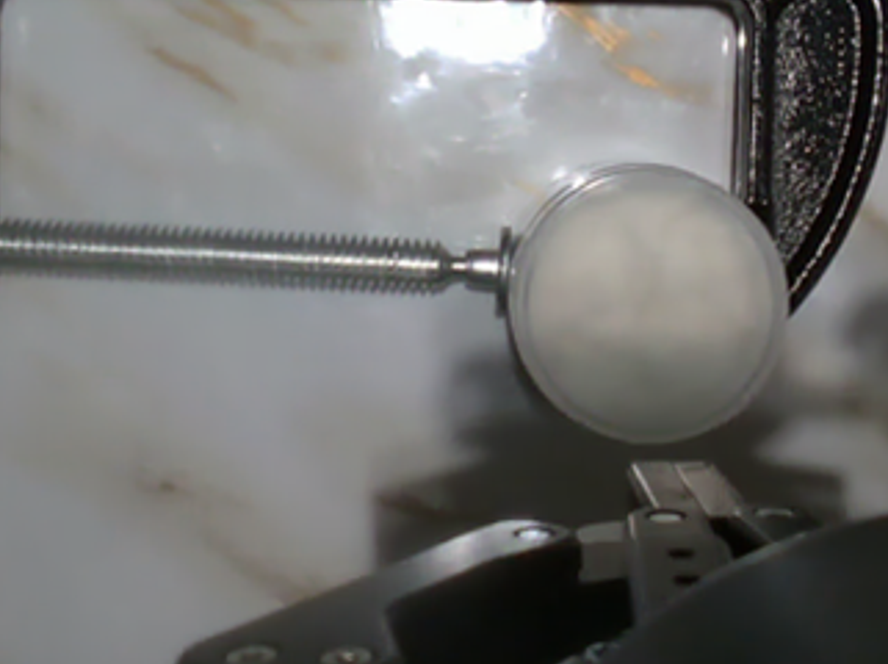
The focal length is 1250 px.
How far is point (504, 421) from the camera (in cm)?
37.5
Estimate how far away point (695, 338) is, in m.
0.296
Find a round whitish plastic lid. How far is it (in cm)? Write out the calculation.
Pixel: (648, 272)
Edge pixels: (510, 304), (787, 304)
Apparent span = 787 - 510 = 277 px
True span ~ 6.5 cm
Distance from the camera = focal length * true span / apparent span = 1250 * 6.5 / 277 = 29.3 cm
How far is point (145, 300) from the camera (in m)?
0.374
